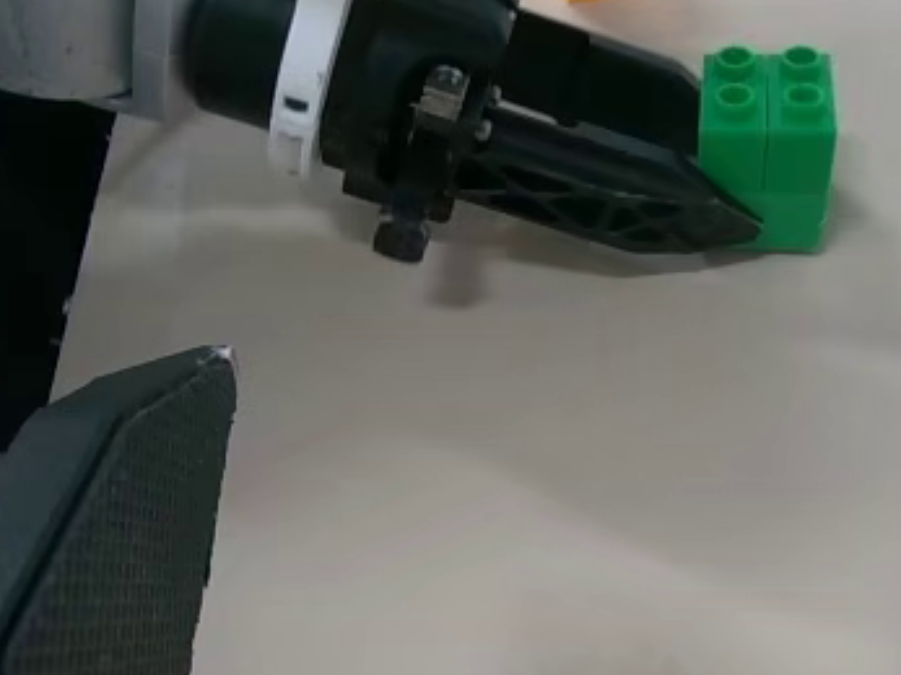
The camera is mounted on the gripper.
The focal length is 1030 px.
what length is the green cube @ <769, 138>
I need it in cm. 4.6 cm
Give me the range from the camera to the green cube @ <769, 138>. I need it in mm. 224 mm
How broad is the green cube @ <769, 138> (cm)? 2.9 cm
